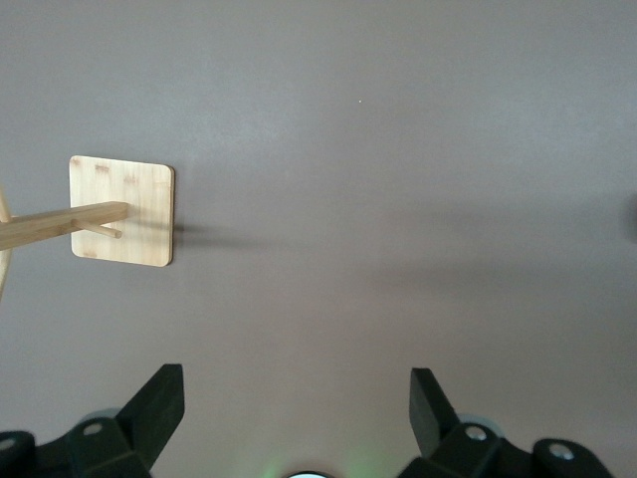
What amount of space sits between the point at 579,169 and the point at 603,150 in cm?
4.1

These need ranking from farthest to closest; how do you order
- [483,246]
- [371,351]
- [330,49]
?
[371,351] > [483,246] > [330,49]

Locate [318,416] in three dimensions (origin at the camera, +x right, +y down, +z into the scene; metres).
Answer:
(-0.005, 0.297, 0.658)

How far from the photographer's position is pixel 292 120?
22.30 inches

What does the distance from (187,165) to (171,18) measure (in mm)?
207

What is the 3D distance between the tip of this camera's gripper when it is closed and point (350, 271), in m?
0.446

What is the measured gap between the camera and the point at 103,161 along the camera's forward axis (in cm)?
58.1

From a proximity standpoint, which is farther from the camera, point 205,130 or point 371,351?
point 371,351

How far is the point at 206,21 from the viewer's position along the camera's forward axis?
54.5 centimetres

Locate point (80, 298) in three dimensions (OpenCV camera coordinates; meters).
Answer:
(-0.403, 0.092, 0.638)

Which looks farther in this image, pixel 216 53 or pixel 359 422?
pixel 359 422

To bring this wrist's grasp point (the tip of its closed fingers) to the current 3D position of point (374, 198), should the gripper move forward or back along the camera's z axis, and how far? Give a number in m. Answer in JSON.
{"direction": "forward", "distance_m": 0.418}

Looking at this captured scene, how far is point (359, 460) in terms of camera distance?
671 millimetres

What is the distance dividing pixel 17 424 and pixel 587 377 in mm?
989

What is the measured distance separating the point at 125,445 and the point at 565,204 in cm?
63.6

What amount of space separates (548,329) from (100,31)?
0.817m

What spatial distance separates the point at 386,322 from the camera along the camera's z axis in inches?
24.39

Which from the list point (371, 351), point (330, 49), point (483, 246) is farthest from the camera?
point (371, 351)

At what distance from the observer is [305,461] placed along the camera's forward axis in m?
0.677

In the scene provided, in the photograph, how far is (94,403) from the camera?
2.217 feet

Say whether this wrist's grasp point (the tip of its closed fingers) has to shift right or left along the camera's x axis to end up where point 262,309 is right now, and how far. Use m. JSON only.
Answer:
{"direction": "left", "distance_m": 0.086}

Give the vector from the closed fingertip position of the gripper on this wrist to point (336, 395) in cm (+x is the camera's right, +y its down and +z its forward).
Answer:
(3.6, 19.5, 48.5)

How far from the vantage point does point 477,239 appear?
587 mm

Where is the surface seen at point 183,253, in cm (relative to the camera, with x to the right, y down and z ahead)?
(-22.0, 1.6, 61.4)

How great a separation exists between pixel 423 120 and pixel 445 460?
1.739ft

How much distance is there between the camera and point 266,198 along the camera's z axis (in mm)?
590
